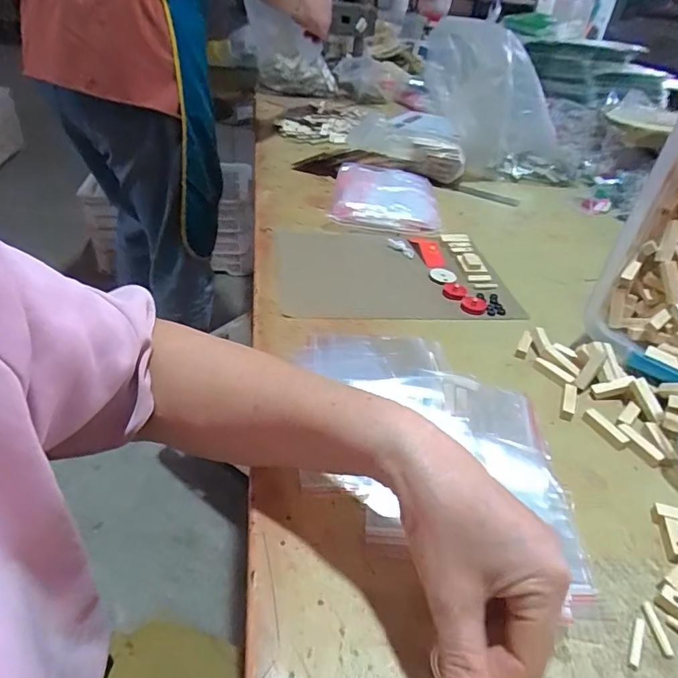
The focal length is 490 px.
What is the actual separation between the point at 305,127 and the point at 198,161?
11.50 inches

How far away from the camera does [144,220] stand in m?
1.076

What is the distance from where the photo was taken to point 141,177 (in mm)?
1013

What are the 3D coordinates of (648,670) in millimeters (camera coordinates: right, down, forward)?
(179, 192, 282)

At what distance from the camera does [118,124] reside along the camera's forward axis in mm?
955

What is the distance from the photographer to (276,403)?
296 millimetres

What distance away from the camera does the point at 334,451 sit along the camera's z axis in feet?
0.914

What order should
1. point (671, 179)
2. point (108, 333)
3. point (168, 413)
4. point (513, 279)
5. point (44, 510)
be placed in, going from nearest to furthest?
point (44, 510) < point (108, 333) < point (168, 413) < point (671, 179) < point (513, 279)

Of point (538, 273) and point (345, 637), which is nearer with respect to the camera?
point (345, 637)

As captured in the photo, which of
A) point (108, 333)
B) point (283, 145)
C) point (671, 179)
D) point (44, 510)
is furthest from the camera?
point (283, 145)

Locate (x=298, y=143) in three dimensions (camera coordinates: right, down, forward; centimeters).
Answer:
(-9.4, -45.5, 113.6)

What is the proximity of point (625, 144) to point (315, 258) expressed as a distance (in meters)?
0.744

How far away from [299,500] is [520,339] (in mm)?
307

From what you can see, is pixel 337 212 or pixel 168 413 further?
pixel 337 212

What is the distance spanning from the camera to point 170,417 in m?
0.336

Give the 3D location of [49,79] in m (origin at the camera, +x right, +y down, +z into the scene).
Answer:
(-0.509, -0.457, 0.858)

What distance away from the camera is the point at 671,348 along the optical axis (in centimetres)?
47.2

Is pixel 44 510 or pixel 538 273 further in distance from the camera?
pixel 538 273

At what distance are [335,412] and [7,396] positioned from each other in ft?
0.522

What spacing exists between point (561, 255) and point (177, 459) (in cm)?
107.6

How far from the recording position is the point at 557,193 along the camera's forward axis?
3.334 ft

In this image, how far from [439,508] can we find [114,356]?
0.213 metres

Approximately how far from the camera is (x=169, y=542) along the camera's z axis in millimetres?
1131
